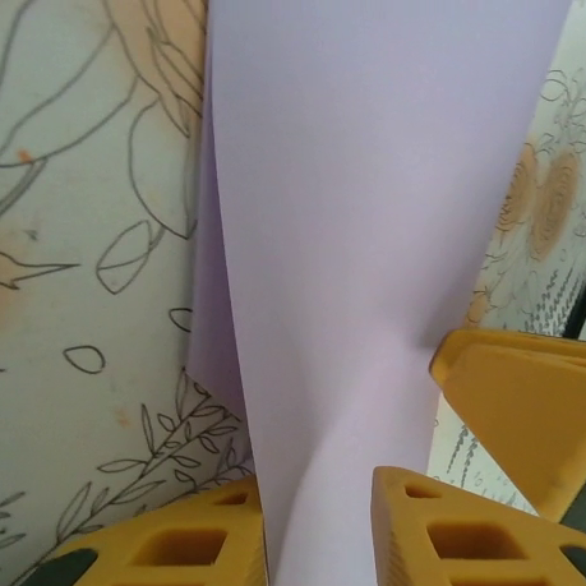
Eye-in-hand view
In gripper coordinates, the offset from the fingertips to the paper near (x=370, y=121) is 0.3 inches right, 2.5 inches up and 1.1 inches forward.
